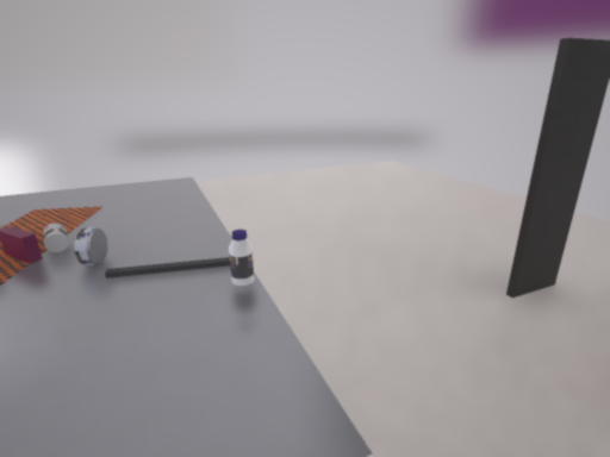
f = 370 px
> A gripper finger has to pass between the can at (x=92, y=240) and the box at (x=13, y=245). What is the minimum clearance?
4.6 in.
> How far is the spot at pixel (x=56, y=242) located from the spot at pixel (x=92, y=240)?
6.5 in.
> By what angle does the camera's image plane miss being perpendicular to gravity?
69°.
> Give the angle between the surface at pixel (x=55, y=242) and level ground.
89°.
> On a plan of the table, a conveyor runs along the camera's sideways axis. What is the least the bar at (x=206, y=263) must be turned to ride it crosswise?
78°.
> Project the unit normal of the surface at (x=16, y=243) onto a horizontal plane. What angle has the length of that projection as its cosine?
1°.
